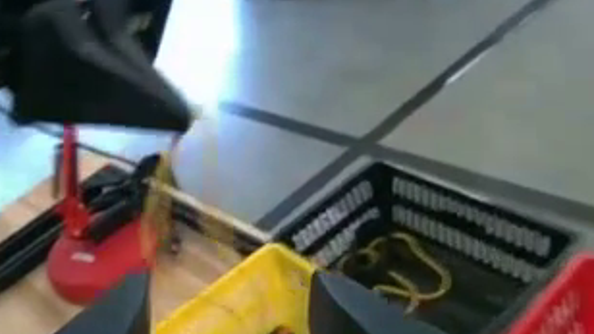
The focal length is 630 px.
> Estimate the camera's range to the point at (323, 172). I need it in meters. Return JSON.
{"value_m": 2.23}
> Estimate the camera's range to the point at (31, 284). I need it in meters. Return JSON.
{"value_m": 0.74}
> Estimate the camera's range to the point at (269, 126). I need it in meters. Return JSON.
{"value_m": 2.58}
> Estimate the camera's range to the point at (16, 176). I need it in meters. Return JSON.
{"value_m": 2.65}
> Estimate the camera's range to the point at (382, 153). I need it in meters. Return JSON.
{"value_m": 2.25}
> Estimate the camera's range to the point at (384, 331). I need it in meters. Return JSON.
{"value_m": 0.08}
